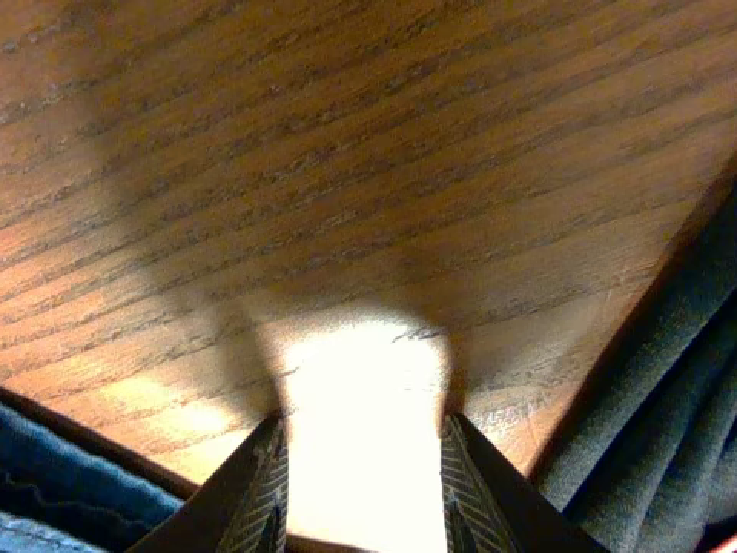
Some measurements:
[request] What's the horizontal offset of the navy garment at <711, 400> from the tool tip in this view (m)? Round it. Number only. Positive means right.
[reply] 0.06
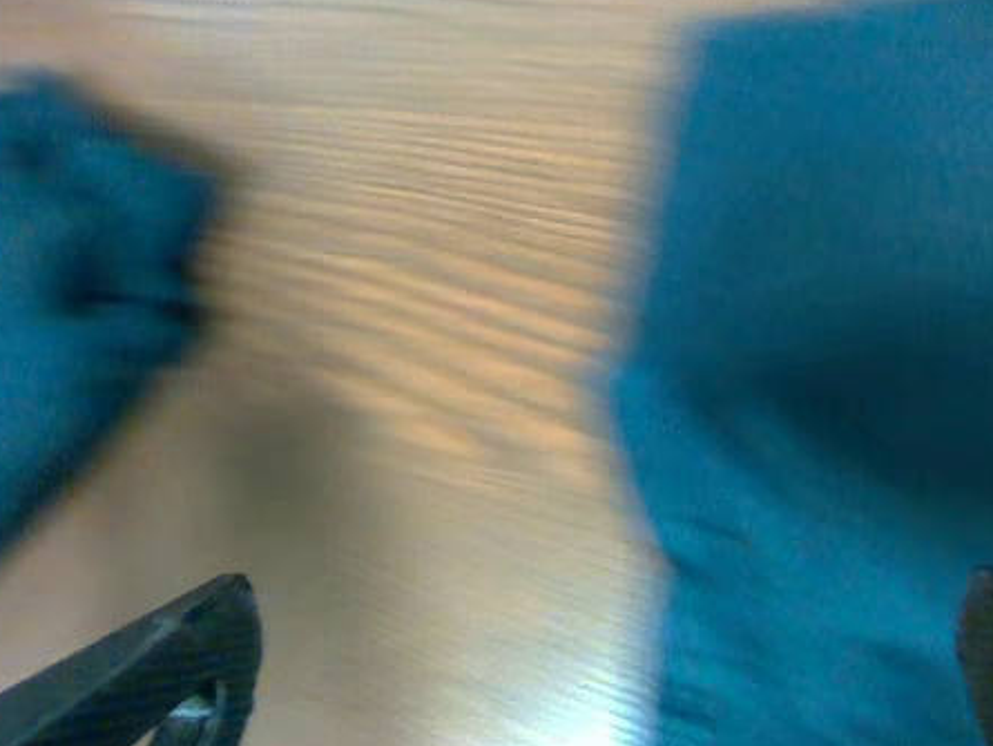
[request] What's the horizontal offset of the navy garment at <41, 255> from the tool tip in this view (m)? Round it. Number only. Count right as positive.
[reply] -0.25
